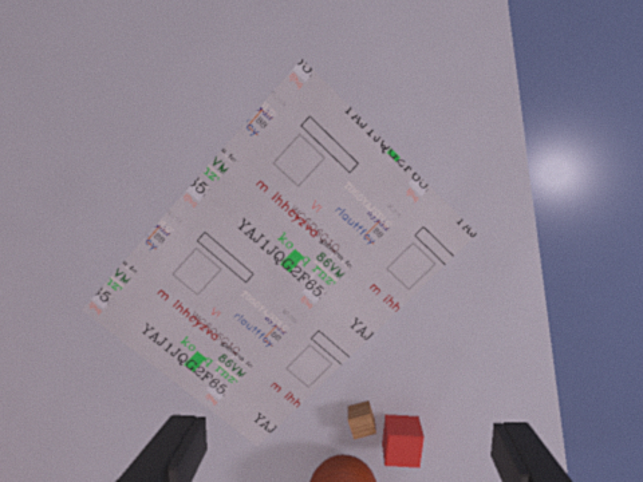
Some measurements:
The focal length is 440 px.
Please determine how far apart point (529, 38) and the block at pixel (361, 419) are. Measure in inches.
39.2 in.
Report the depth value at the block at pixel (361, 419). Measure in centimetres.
40.5 cm.
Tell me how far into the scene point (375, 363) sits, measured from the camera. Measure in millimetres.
415 mm.
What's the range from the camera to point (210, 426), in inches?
17.3 in.
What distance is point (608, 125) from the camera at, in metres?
1.040 m.
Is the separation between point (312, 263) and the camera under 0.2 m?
No.
